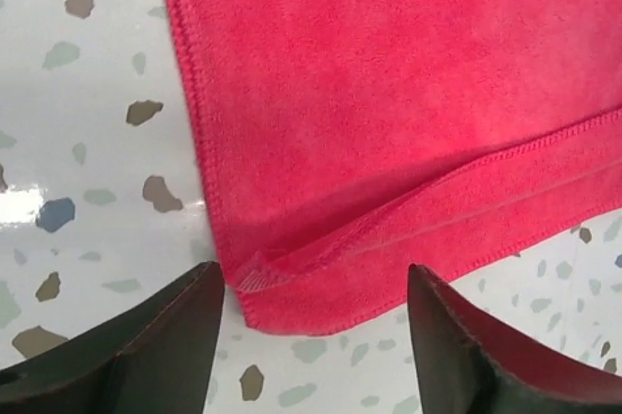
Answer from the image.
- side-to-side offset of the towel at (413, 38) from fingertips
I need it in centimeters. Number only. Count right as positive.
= 4.3
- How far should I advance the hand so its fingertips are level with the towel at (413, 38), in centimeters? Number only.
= 13.1
